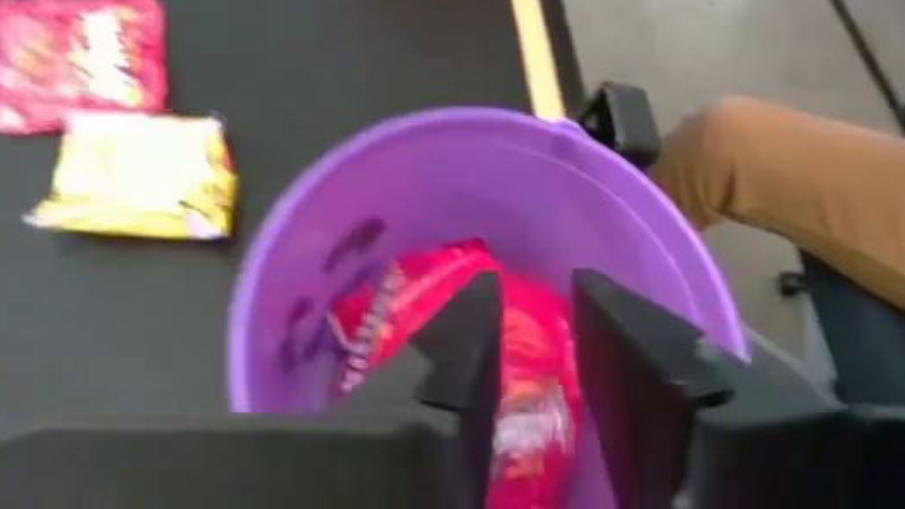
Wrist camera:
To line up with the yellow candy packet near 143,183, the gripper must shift left.
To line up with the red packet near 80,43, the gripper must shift left.
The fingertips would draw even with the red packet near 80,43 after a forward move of 20.0 centimeters.
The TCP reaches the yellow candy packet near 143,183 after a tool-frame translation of 16.2 centimeters left, 2.1 centimeters down and 14.1 centimeters forward.
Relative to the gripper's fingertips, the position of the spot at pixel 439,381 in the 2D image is lower.
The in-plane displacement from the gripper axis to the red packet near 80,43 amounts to 21.8 centimeters left and 3.5 centimeters up.
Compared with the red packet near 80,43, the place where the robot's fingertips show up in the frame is lower.
